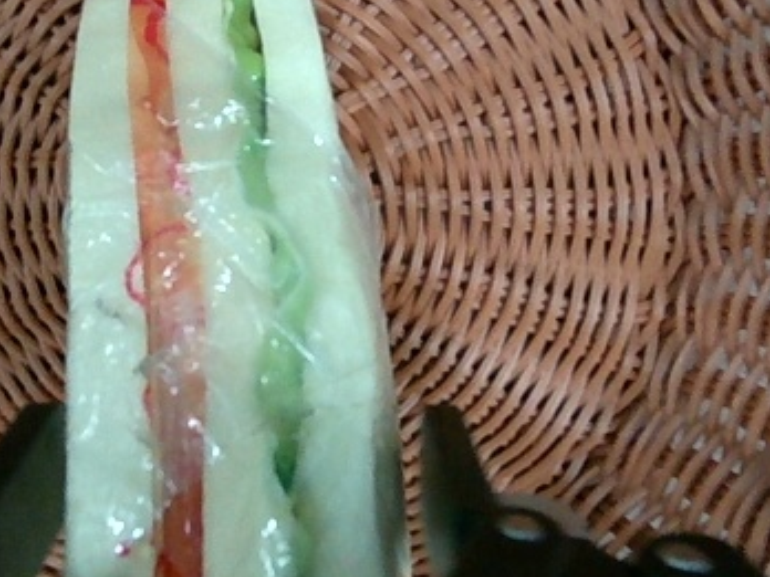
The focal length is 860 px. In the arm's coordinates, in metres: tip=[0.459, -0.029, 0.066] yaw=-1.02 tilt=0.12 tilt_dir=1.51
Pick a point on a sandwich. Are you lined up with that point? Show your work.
Sandwich: pixel (220, 359)
Spot straight below the gripper: (247, 445)
Offset right in the image ≈ 0.001 m
Offset up in the image ≈ 0.027 m
Image right, in the arm's axes = (cos(yaw), sin(yaw)) = (cos(-1.02), sin(-1.02)) = (0.523, -0.852)
Image up, in the arm's axes = (-sin(yaw), cos(yaw)) = (0.852, 0.523)
Move = offset right × image right + offset up × image up = 0.001 × (0.523, -0.852) + 0.027 × (0.852, 0.523) = (0.024, 0.013) m
Goal = tip + move = (0.459, -0.029) + (0.024, 0.013) = (0.483, -0.016) m
Length of the move = √(0.024² + 0.013²) = 0.027 m
Lined up (within 0.02 m)? 0.027 ≥ 0.02, so no
